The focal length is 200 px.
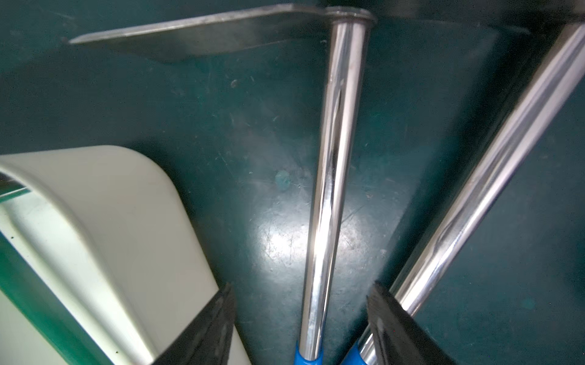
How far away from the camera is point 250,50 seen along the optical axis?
13.5cm

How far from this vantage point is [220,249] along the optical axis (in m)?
0.187

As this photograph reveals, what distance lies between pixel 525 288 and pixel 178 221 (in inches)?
10.52

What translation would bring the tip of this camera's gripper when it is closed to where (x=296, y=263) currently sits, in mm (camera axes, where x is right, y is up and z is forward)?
(1, -17, 83)

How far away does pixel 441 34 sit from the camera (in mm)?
118

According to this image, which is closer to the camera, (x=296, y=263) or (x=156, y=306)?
(x=156, y=306)

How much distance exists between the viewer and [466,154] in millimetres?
134

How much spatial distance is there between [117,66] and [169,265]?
0.141m

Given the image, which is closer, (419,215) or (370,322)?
(370,322)

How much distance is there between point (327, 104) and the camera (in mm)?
115

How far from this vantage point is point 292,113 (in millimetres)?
143

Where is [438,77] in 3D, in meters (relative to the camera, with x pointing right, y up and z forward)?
(0.087, 0.058, 0.124)

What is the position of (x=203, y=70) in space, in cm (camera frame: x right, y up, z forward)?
(-6.5, 7.2, 14.3)

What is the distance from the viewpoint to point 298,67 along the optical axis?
5.27 inches

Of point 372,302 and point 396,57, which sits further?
point 396,57

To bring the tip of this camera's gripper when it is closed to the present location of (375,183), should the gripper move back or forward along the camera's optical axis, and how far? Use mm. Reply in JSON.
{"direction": "forward", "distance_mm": 53}

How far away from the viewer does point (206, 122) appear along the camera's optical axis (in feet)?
0.504

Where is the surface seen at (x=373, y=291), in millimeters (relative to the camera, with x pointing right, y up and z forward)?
(34, -46, 91)

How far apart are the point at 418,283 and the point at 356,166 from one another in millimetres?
88

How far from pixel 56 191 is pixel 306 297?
0.160 metres

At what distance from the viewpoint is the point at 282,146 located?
0.151 m

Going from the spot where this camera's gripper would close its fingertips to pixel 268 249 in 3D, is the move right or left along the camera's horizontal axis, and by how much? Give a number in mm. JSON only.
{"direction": "left", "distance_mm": 24}

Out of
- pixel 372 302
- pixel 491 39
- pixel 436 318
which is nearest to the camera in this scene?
pixel 372 302

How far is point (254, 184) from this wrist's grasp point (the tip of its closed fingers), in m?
0.089

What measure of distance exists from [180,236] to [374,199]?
0.149 metres

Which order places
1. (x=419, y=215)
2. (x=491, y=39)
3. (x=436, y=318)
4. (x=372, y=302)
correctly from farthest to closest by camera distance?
(x=436, y=318)
(x=419, y=215)
(x=491, y=39)
(x=372, y=302)

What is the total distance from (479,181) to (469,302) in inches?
4.26
